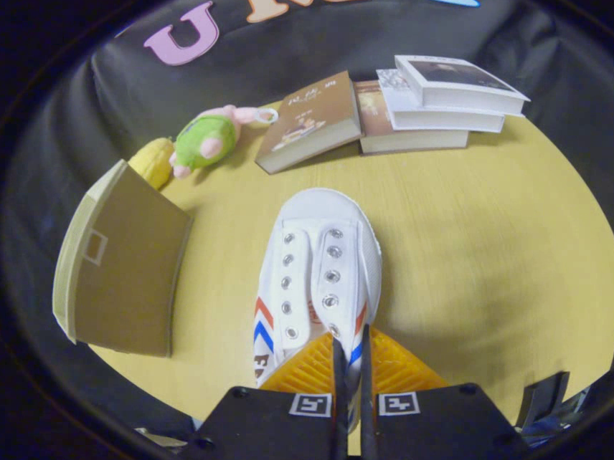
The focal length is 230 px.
What's the distance from my viewpoint to pixel <178, 150>, in centimetres? Return JSON. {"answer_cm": 38.8}
Tell me how far it is between pixel <335, 357> and pixel <444, 137>. (in centimetres) Return JSON. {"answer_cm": 32.5}
Compare the depth of pixel <184, 264> and the white canvas shoe; which is closer to the camera? Return JSON. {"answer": "white canvas shoe"}
Find a brown book. Give the pixel, then the depth in centimetres. Return JSON. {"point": [310, 122], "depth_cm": 31.2}
Locate the yellow table with one point. Return JSON. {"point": [500, 261]}
